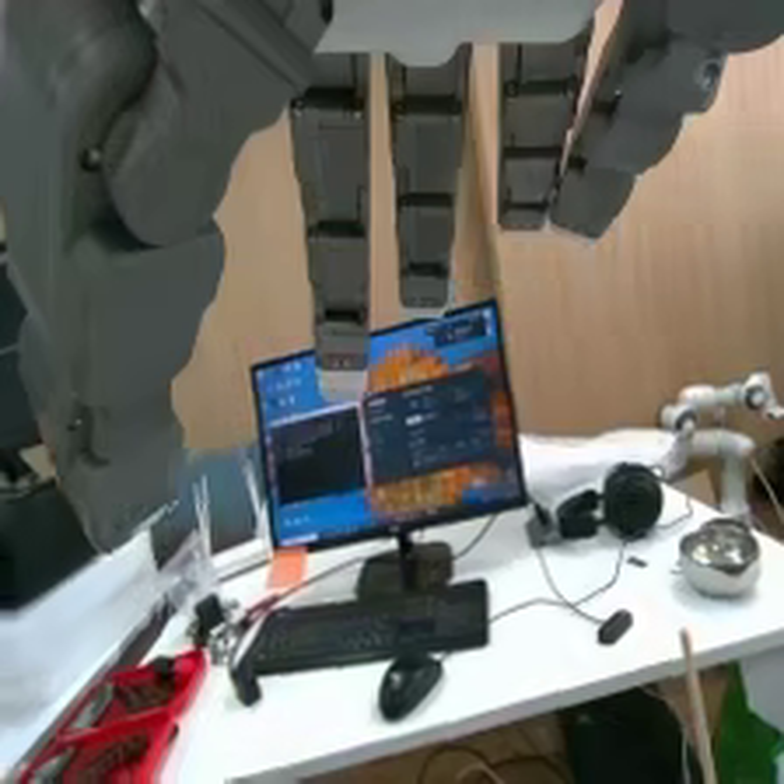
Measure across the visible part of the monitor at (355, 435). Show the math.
True size ≈ 53.7 cm
Opposite edges: (263, 454), (514, 403)
Size in the image = √((514 - 263)² + (454 - 403)²) = 256 px
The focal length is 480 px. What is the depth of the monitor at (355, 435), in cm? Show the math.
Depth = focal length × true size / size in the image = 480 × 53.7 / 256 = 100.7 cm
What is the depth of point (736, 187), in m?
2.60
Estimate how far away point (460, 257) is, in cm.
276.9
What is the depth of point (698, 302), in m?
2.62
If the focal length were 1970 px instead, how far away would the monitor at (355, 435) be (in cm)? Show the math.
Depth = focal length × true size / size in the image = 1970 × 53.7 / 256 = 413.2 cm
